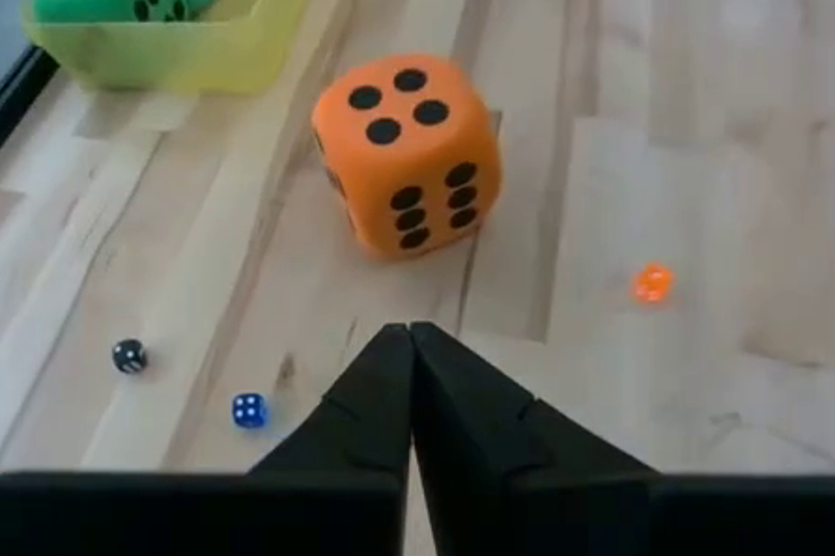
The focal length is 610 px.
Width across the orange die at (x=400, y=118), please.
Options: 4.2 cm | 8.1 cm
8.1 cm
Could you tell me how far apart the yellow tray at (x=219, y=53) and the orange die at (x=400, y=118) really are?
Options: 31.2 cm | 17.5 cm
17.5 cm
